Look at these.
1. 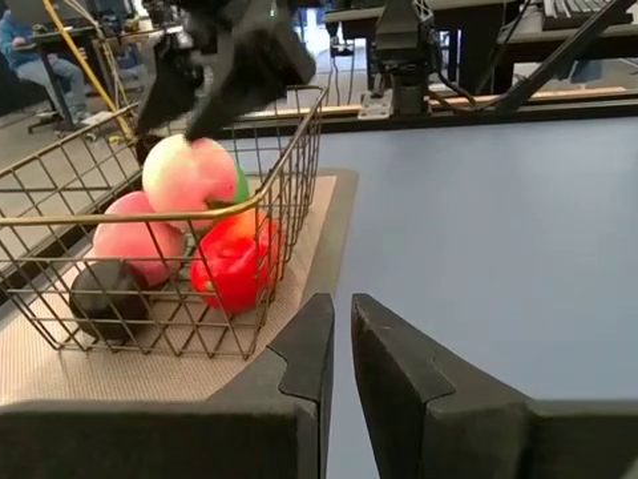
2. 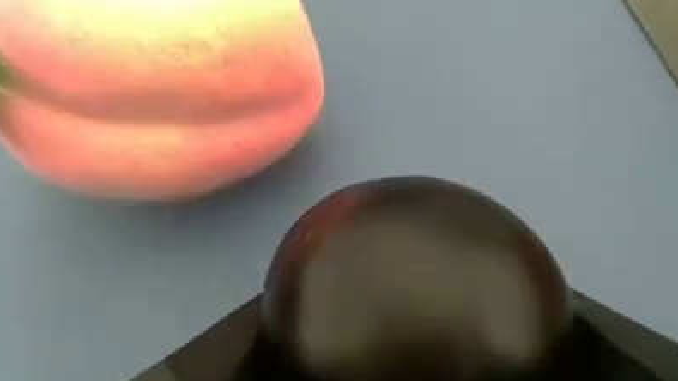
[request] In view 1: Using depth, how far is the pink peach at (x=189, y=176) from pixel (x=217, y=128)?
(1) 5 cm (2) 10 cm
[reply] 1
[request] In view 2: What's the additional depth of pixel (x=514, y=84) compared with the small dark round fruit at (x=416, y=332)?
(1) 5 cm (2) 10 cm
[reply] 2
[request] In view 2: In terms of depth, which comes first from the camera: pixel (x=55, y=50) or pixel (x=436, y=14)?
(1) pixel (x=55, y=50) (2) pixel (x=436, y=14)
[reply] 1
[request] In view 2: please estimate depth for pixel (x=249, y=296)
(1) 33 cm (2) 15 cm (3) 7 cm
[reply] 2
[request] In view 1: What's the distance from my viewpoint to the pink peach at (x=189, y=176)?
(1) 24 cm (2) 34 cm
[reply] 2
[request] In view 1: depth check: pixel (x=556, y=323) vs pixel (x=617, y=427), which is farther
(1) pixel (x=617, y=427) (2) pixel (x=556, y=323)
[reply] 2
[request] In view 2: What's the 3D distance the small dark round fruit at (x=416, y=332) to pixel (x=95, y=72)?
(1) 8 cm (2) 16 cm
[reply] 1
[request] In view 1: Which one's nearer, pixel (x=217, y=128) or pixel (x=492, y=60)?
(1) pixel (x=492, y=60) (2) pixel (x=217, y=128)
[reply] 2
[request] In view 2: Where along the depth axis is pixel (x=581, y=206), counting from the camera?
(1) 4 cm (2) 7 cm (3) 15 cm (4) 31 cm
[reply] 3
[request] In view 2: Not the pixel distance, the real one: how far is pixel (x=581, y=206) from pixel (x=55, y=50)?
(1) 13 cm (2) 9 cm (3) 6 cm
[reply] 1
